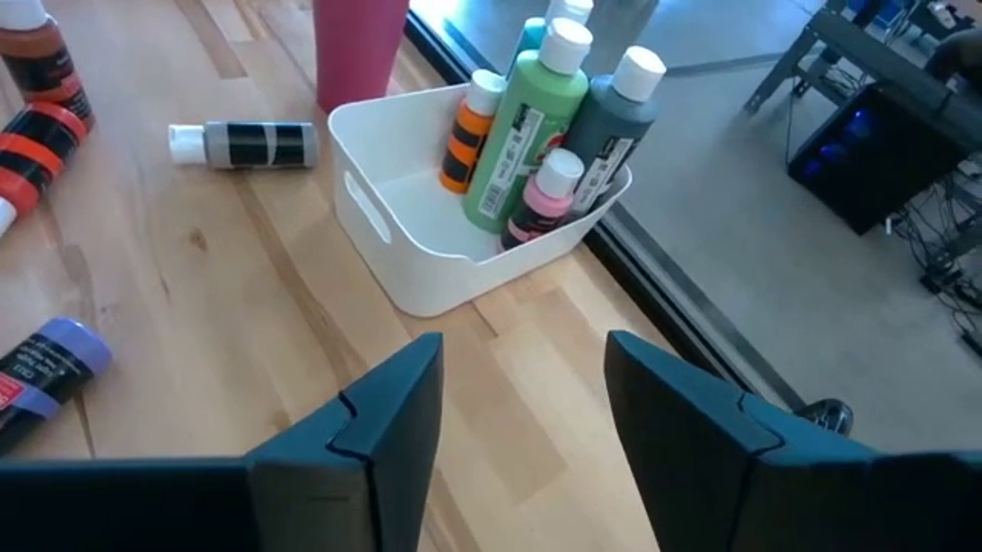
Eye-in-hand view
Q1. right or left: where does the lilac bottle at column 63, row 354 have to go to get to the pink bottle at column 356, row 23?
A1. right

Q2. Looking at this wrist camera image, in which direction, left or right, would the green bottle at column 547, row 89 have to be shifted to sit in line with the gripper?
A2. left

Q3. Answer up or down. In the frame, which way is the lilac bottle at column 63, row 354 from the green bottle at column 547, row 89?
A3. down

Q4. The white tray at column 431, row 255 left or right of gripper?
A4. left

Q5. Benchmarked against the pink bottle at column 356, row 23, is the lilac bottle at column 63, row 354 farther or closer from the viewer's standpoint?
A5. closer

Q6. To be placed on the lilac bottle at column 63, row 354, does the pink bottle at column 356, row 23 have to go down or up in the frame?
A6. down

Q7. On the screen, to get to the white tray at column 431, row 255, which vertical direction does the pink bottle at column 356, row 23 need to take?
A7. down

